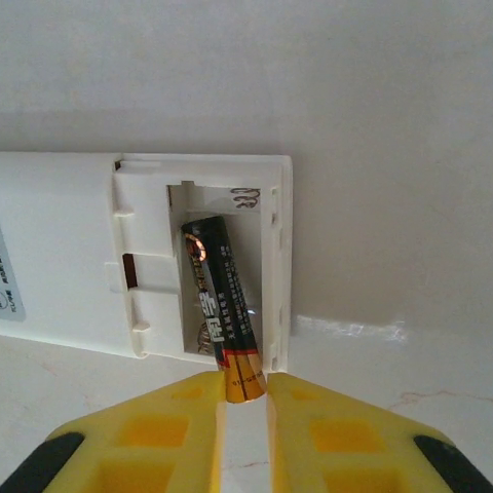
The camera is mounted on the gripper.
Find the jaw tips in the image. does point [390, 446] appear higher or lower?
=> lower
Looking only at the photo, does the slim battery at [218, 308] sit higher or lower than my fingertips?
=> higher
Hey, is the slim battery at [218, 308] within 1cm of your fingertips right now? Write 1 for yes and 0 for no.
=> 0
